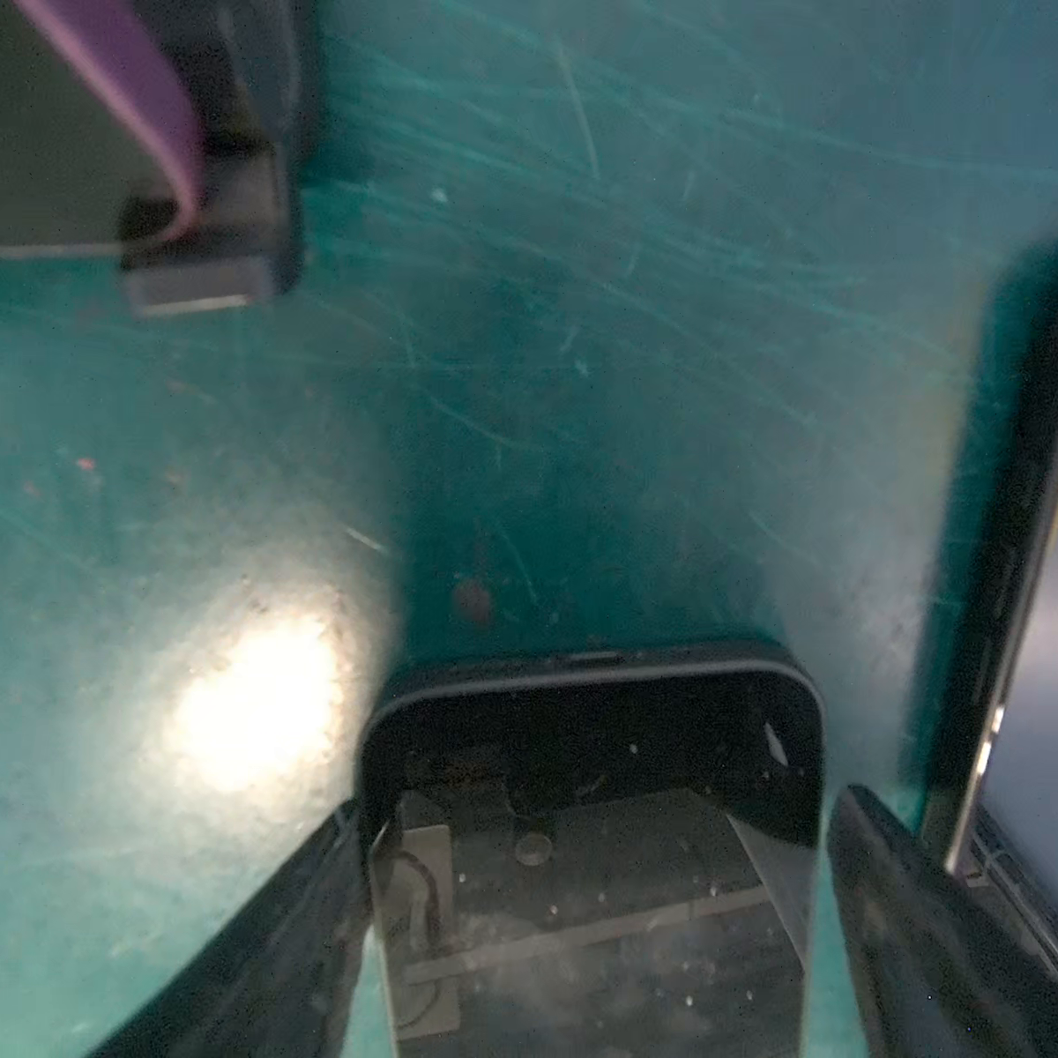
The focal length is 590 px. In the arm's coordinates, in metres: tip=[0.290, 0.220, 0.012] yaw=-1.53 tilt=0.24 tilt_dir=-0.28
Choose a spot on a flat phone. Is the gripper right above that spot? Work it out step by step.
Flat phone: at (592, 881)
Going straight down, the gripper lands at: (584, 825)
Offset right in the image ≈ 0.001 m
Offset up in the image ≈ -0.001 m
Image right, in the arm's axes = (cos(yaw), sin(yaw)) = (cos(-1.53), sin(-1.53)) = (0.041, -0.999)
Image up, in the arm's axes = (-sin(yaw), cos(yaw)) = (0.999, 0.041)
Move = offset right * image right + offset up * image up = 0.001 * (0.041, -0.999) + (-0.001) * (0.999, 0.041) = (-0.001, -0.001) m
Target = tip + move = (0.290, 0.220) + (-0.001, -0.001) = (0.289, 0.219) m
Distance to move = sqrt((-0.001)^2 + (-0.001)^2) = 0.001 m
Lined up (within 0.02 m)? 0.001 < 0.02, so yes
